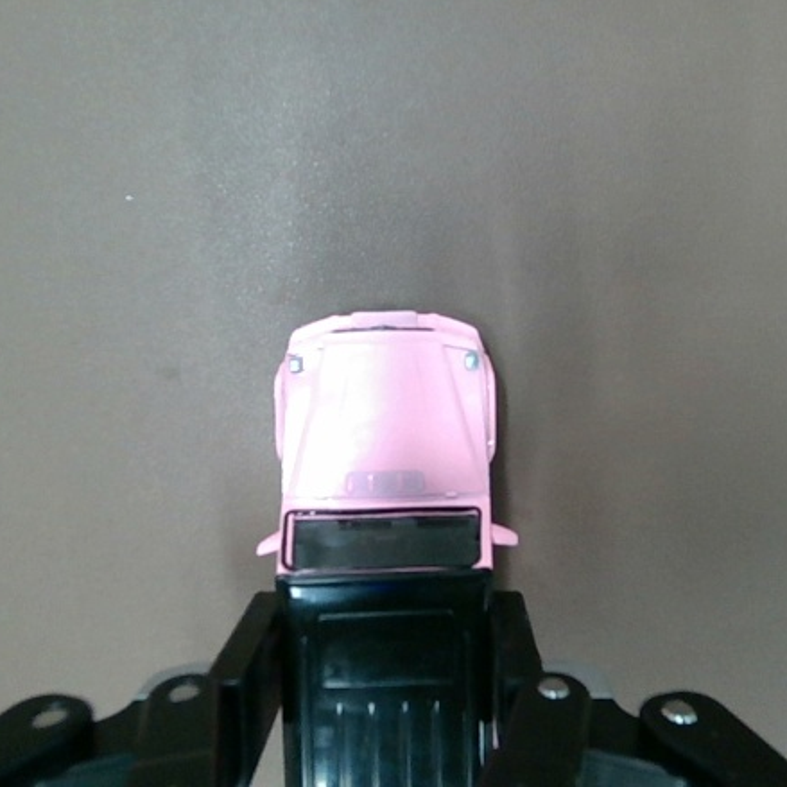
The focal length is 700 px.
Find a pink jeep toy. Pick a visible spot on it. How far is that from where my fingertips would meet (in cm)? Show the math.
Where the fingertips would meet: at (386, 627), depth ≈ 16.4 cm
Pink jeep toy: at (382, 393), depth ≈ 15.4 cm
Ahead = object depth - fingertip depth = 15.4 - 16.4 = -1.0 cm
Right of the fingertips ≈ 0.0 cm
Down from the fingertips ≈ -5.6 cm
Straight-line distance = sqrt(ahead^2 + right^2 + down^2) = sqrt((-1.0)^2 + 0.0^2 + (-5.6)^2) = 5.7 cm
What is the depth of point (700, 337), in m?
0.18
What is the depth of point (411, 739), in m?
0.14
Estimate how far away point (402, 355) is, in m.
0.16
